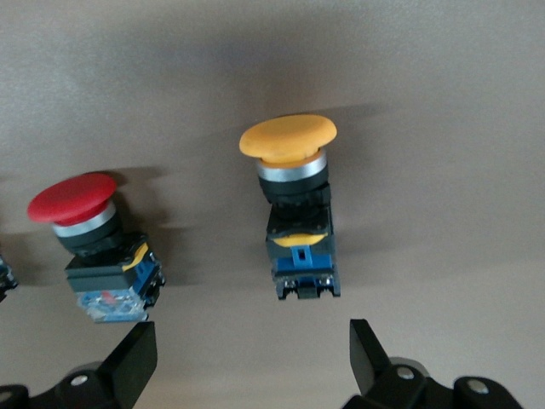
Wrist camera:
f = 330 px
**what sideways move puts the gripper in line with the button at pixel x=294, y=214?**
19 mm to the right.

